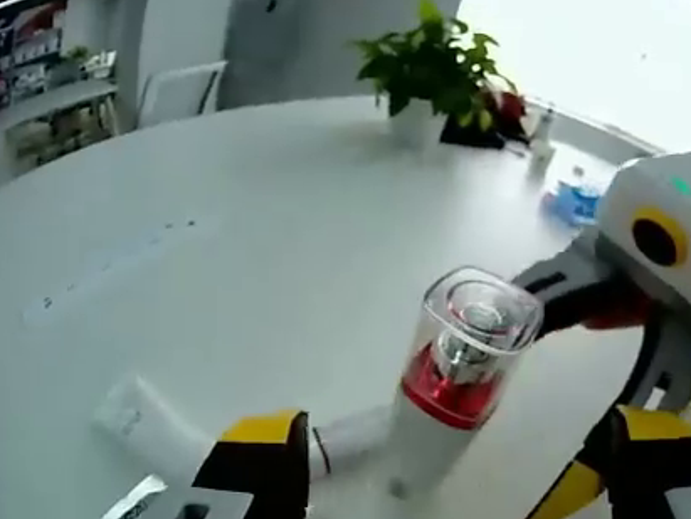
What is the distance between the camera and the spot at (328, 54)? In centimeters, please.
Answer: 235 centimeters
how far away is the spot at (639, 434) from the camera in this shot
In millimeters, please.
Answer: 62 millimeters
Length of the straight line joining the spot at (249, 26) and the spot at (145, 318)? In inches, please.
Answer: 126 inches
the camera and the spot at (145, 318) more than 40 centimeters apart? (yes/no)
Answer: no
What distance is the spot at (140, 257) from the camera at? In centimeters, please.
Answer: 38 centimeters
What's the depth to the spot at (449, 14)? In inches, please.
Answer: 70 inches
